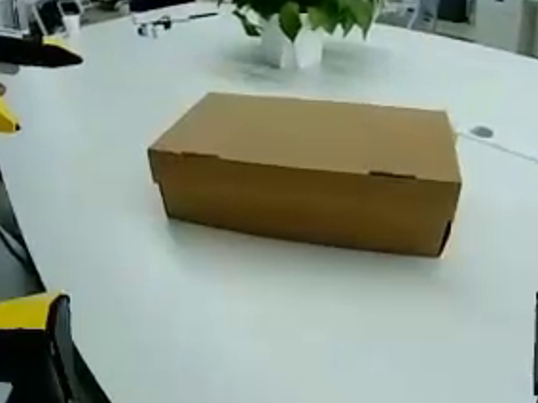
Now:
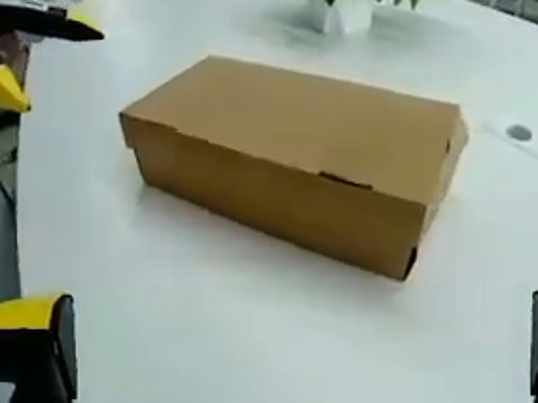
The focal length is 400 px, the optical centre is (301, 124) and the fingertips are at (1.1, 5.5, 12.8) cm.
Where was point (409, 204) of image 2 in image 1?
[448, 185]
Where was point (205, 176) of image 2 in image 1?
[236, 198]
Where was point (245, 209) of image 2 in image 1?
[274, 222]
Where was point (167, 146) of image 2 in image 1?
[198, 175]
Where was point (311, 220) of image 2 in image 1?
[344, 219]
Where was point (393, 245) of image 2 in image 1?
[429, 225]
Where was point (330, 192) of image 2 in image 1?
[370, 189]
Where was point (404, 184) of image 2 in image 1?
[435, 171]
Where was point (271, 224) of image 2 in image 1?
[301, 231]
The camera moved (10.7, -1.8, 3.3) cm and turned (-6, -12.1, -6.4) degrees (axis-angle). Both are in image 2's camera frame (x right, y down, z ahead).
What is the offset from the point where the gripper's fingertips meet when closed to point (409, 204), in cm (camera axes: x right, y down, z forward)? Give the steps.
In image 1: (448, 185)
Lens distortion: small
Corrected for the turn = (448, 185) rotated by (6, 12.1, 6.4) degrees = (544, 169)
Disparity in x = 544 - 409 = 135 px
Pixels from centre = 544 - 301 = 243 px
Depth = (focal length * move right - pixels from centre * move ahead) / disparity = (400 * 10.7 - 243 * 3.3) / 135 = (4280 - 801.9) / 135 = 3478.1 / 135 = 25.8 cm
Right of the camera ~ 7.3 cm
Down from the camera ~ 5.4 cm
Offset = (right, down, depth) - fingertips = (7.3, 5.4, 25.8) - (1.1, 5.5, 12.8) = (6.2, -0.1, 13.0) cm
Between the fingers? no
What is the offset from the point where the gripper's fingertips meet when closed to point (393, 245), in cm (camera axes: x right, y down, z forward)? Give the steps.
In image 1: (429, 225)
Lens distortion: small
Corrected for the turn = (429, 225) rotated by (6, 12.1, 6.4) degrees = (515, 208)
Disparity in x = 515 - 393 = 122 px
Pixels from centre = 515 - 301 = 214 px
Depth = (focal length * move right - pixels from centre * move ahead) / disparity = (400 * 10.7 - 214 * 3.3) / 122 = (4280 - 706.2) / 122 = 3573.8 / 122 = 29.3 cm
Right of the camera ~ 7.1 cm
Down from the camera ~ 9.3 cm
Offset = (right, down, depth) - fingertips = (7.1, 9.3, 29.3) - (1.1, 5.5, 12.8) = (6.0, 3.8, 16.5) cm
Between the fingers? no
